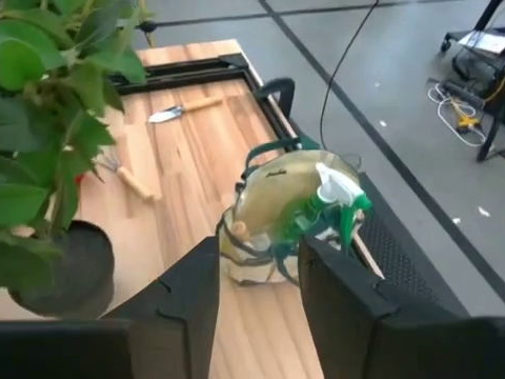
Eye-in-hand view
Was the camera aimed too far right to have the green spray bottle at (x=340, y=193) centred?
=> No.
With sorted(objs, key=lambda o: o.x), would the green spray bottle at (x=340, y=193) appear after or before a detection at the image's centre column?
=> After.
